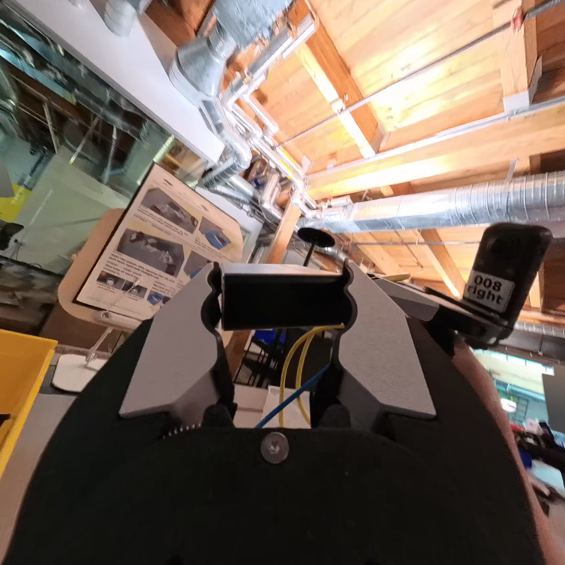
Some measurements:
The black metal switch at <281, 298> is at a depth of 12 cm.
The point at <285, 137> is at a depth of 344 cm.
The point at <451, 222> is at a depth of 247 cm.
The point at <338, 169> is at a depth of 308 cm.
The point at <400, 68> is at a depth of 214 cm.
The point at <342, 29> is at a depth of 204 cm.
